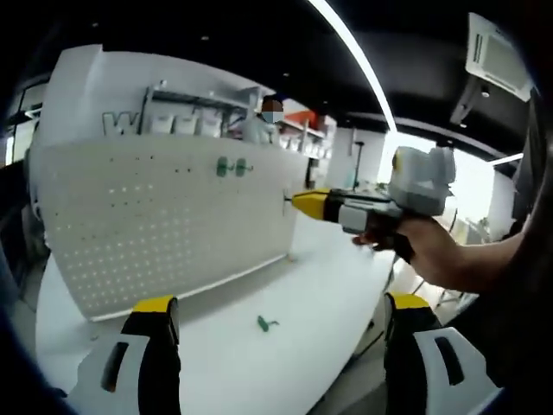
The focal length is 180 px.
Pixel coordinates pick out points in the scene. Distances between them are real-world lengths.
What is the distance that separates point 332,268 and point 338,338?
12.42 inches

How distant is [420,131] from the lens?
147.29 inches

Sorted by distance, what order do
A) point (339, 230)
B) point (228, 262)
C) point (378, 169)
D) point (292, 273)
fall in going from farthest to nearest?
point (378, 169) > point (339, 230) > point (292, 273) > point (228, 262)

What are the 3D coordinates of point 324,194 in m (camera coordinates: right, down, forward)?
(0.055, -0.020, 0.220)

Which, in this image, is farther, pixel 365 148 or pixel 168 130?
pixel 365 148

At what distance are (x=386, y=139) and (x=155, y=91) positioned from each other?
5.549 meters

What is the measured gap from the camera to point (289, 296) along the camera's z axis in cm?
46.8

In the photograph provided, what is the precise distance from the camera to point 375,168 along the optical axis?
4707mm

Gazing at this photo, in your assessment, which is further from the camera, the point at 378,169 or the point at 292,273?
the point at 378,169

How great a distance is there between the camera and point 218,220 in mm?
409

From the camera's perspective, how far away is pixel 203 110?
2.391 metres

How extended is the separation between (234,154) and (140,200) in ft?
0.727

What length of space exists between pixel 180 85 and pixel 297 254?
9.378 ft

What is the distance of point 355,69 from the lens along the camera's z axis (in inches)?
89.78

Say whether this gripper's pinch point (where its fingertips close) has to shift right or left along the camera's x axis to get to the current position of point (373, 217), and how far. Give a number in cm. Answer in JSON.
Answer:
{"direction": "right", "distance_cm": 9.7}

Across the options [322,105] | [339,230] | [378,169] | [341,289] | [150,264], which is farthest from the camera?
[378,169]

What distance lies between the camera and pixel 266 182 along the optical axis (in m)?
0.490

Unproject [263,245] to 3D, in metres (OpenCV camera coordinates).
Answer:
(-0.050, 0.107, 0.563)

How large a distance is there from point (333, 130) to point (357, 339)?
17.711 ft

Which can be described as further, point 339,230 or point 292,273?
point 339,230

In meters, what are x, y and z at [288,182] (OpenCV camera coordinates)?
(0.027, -0.088, 0.561)

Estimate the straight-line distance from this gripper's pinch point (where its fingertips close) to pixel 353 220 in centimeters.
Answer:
10.2

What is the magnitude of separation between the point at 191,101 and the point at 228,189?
8.159 feet

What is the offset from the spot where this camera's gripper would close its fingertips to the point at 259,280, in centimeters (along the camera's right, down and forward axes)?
(-5.5, 15.4, 39.3)

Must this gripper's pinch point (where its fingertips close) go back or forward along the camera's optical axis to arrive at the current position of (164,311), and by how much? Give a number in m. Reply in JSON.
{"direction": "back", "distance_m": 0.052}

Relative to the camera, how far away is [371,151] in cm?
475.4

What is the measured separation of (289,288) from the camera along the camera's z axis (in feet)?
1.641
